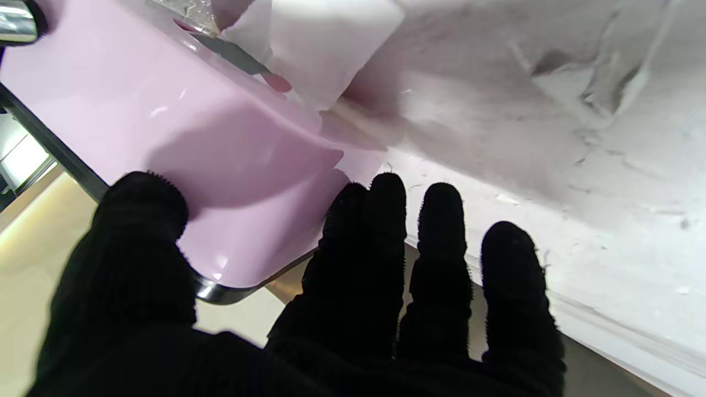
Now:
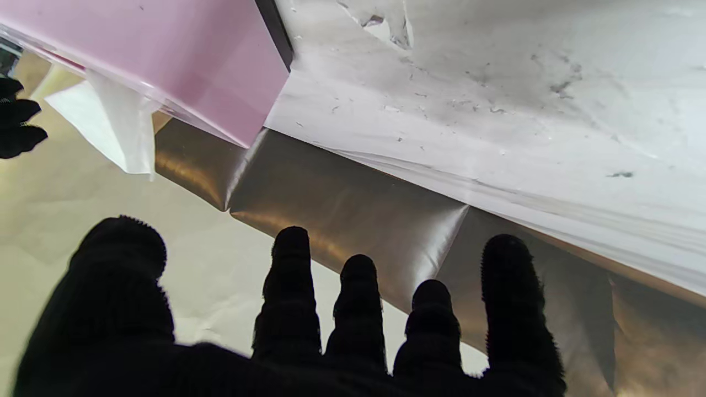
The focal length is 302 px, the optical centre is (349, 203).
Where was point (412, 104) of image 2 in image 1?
[550, 199]
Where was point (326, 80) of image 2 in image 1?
[421, 152]
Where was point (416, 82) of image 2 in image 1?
[584, 170]
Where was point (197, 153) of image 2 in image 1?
hidden
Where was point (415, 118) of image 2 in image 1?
[542, 219]
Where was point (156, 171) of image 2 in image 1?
hidden
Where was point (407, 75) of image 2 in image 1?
[574, 158]
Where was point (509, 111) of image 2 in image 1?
out of view
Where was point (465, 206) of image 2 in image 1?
hidden
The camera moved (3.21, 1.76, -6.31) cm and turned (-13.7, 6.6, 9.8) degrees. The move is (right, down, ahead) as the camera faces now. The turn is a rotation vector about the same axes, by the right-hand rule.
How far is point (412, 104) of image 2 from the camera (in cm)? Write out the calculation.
In image 1: (550, 199)
Lens distortion: small
Without the rotation = (550, 199) rotated by (13.7, -6.6, -9.8) degrees = (501, 97)
Disparity in x = 501 - 412 = 89 px
Pixels from centre = 501 - 349 = 152 px
Depth = (focal length * move right - pixels from centre * move ahead) / disparity = (302 * 3.21 - 152 * (-6.31)) / 89 = (969.42 - (-959.12)) / 89 = 1928.54 / 89 = 21.7 cm
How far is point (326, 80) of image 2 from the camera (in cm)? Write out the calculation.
In image 1: (421, 152)
Lens distortion: small
Without the rotation = (421, 152) rotated by (13.7, -6.6, -9.8) degrees = (373, 66)
Disparity in x = 373 - 326 = 47 px
Pixels from centre = 373 - 349 = 24 px
Depth = (focal length * move right - pixels from centre * move ahead) / disparity = (302 * 3.21 - 24 * (-6.31)) / 47 = (969.42 - (-151.44)) / 47 = 1120.86 / 47 = 23.8 cm
